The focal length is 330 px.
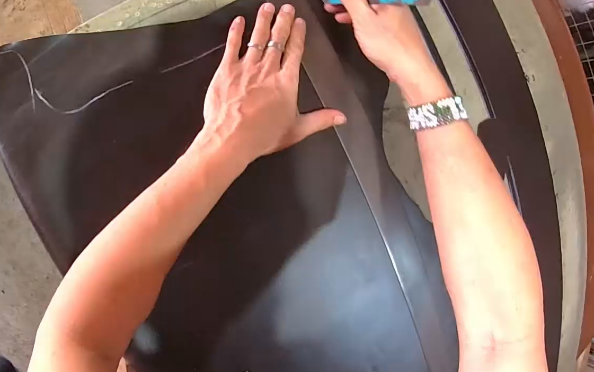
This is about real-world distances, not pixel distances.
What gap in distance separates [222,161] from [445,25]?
1.358 ft

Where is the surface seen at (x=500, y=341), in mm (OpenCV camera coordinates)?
(160, 116, 194)

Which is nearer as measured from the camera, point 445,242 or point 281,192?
point 445,242

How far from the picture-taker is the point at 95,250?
21.8 centimetres

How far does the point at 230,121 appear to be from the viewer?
0.298 m

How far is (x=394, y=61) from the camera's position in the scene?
0.278 metres

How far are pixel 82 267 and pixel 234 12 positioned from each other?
0.986 ft

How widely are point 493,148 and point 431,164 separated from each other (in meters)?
0.938

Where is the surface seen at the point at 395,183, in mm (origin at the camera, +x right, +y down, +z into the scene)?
(128, -4, 413)

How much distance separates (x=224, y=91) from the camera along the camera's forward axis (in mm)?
310

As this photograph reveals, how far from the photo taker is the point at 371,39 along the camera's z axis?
28.2 cm

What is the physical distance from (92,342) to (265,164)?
250 mm

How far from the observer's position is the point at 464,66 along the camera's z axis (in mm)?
449

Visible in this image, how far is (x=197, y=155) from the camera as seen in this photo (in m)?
0.281

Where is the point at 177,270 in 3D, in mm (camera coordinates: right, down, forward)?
(-138, 97, 349)

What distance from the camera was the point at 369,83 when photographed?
15.49 inches

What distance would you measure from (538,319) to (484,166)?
0.133 metres

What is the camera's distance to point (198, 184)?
267 millimetres

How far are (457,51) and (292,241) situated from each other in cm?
39.0
